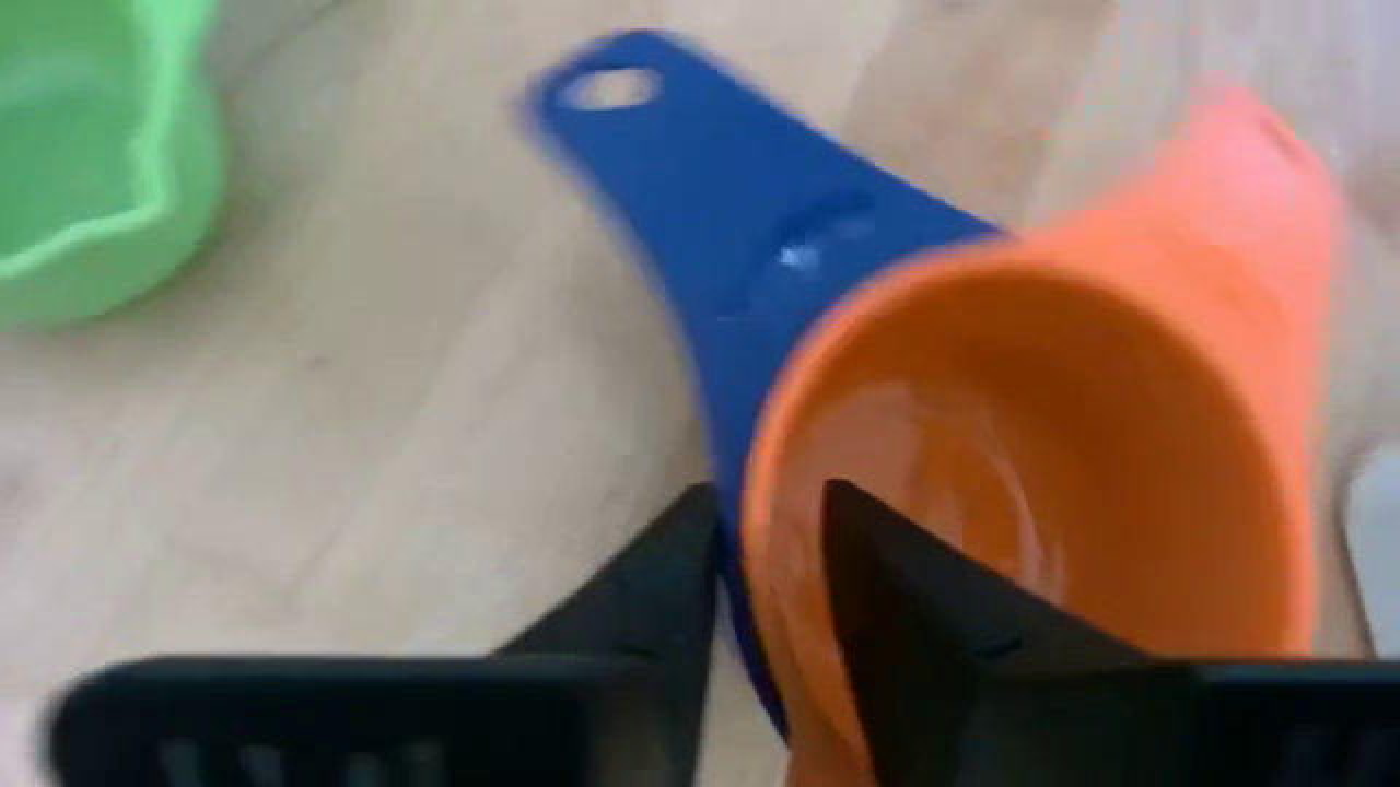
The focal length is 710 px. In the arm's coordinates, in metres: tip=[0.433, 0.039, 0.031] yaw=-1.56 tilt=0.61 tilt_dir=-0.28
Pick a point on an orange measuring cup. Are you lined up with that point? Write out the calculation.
Orange measuring cup: at (1053, 385)
Where the gripper would land if it went straight down: (727, 534)
Error right in the image ≈ 0.049 m
Error up in the image ≈ 0.023 m
Image right, in the arm's axes = (cos(yaw), sin(yaw)) = (cos(-1.56), sin(-1.56)) = (0.011, -1.000)
Image up, in the arm's axes = (-sin(yaw), cos(yaw)) = (1.000, 0.011)
Move = error right * image right + error up * image up = 0.049 * (0.011, -1.000) + 0.023 * (1.000, 0.011) = (0.024, -0.049) m
Goal = tip + move = (0.433, 0.039) + (0.024, -0.049) = (0.457, -0.010) m
Distance to move = sqrt(0.024^2 + (-0.049)^2) = 0.055 m
Lined up (within 0.02 m)? 0.055 >= 0.02, so no
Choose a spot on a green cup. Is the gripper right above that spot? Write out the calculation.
Green cup: at (110, 123)
Where the gripper would land if it went straight down: (727, 534)
Error right in the image ≈ -0.117 m
Error up in the image ≈ 0.073 m
Image right, in the arm's axes = (cos(yaw), sin(yaw)) = (cos(-1.56), sin(-1.56)) = (0.011, -1.000)
Image up, in the arm's axes = (-sin(yaw), cos(yaw)) = (1.000, 0.011)
Move = error right * image right + error up * image up = -0.117 * (0.011, -1.000) + 0.073 * (1.000, 0.011) = (0.072, 0.118) m
Goal = tip + move = (0.433, 0.039) + (0.072, 0.118) = (0.505, 0.157) m
Distance to move = sqrt(0.072^2 + 0.118^2) = 0.138 m
Lined up (within 0.02 m)? 0.138 >= 0.02, so no
